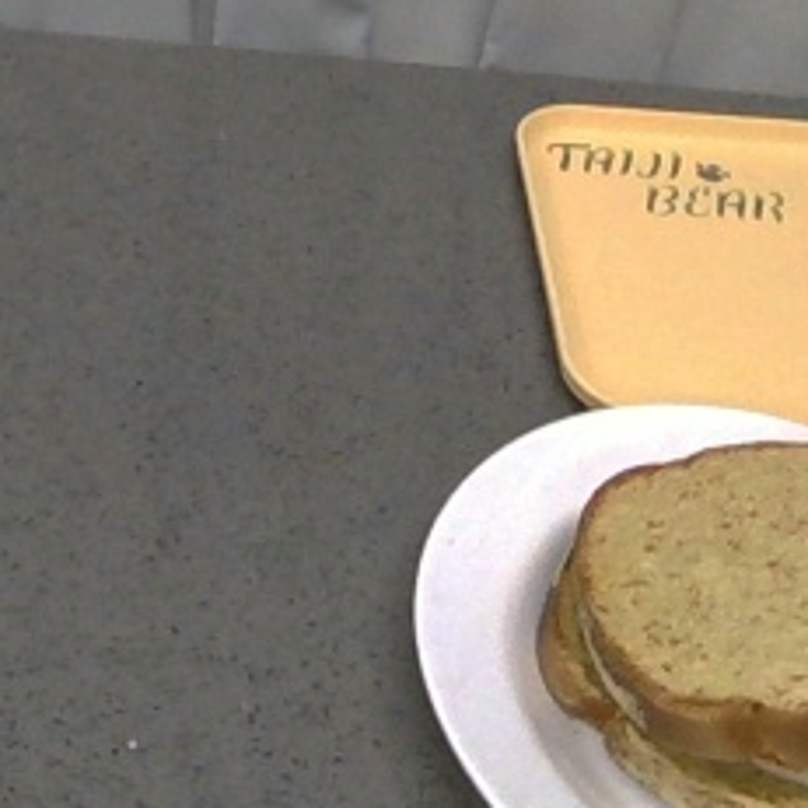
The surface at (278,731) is 0.0 inches above the tabletop.
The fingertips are 10.8 inches off the tabletop.
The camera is 13.6 inches above the tabletop.
